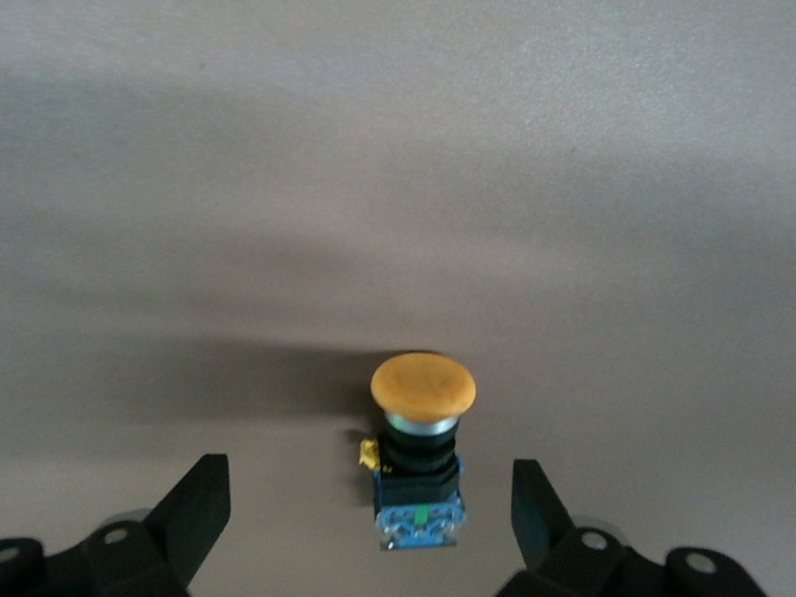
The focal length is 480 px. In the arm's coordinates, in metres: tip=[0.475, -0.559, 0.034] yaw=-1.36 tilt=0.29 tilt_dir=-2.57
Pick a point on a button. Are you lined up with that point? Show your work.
Button: pixel (419, 480)
Going straight down, the gripper lands at: (368, 440)
Error right in the image ≈ 0.018 m
Error up in the image ≈ -0.006 m
Image right, in the arm's axes = (cos(yaw), sin(yaw)) = (cos(-1.36), sin(-1.36)) = (0.209, -0.978)
Image up, in the arm's axes = (-sin(yaw), cos(yaw)) = (0.978, 0.209)
Move = error right × image right + error up × image up = 0.018 × (0.209, -0.978) + (-0.006) × (0.978, 0.209) = (-0.002, -0.019) m
New position = tip + move = (0.475, -0.559) + (-0.002, -0.019) = (0.473, -0.578) m
Distance to move = √((-0.002)² + (-0.019)²) = 0.019 m
Lined up (within 0.02 m)? 0.019 < 0.02, so yes
